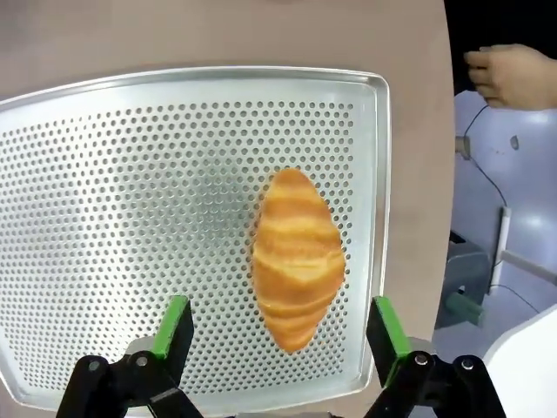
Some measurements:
The width of the bread is 67 mm.
The bread @ (x=296, y=256) lies at a distance from the perforated metal tray @ (x=105, y=219) of about 147 mm.
